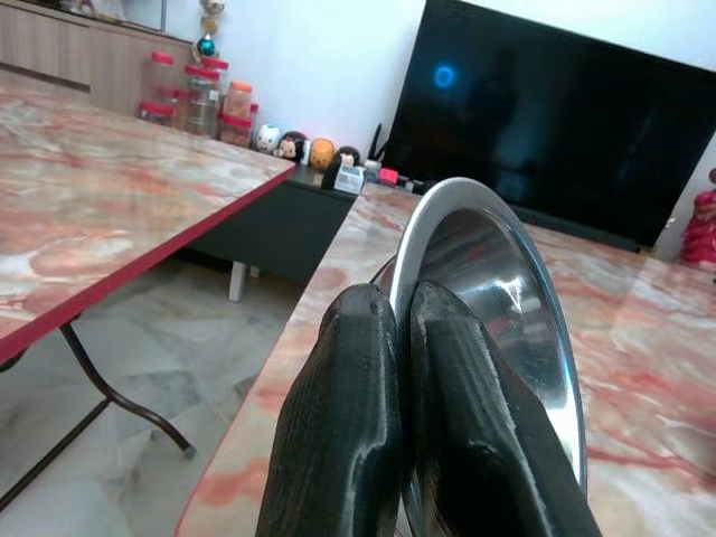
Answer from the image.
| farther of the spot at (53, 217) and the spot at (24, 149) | the spot at (24, 149) |
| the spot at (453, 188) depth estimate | 13.0 cm |
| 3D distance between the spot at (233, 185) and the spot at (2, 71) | 109.5 cm |
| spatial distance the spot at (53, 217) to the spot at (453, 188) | 45.9 cm |
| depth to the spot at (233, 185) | 70.8 cm |
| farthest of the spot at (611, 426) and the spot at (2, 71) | the spot at (2, 71) |
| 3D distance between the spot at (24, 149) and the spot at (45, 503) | 71.3 cm |
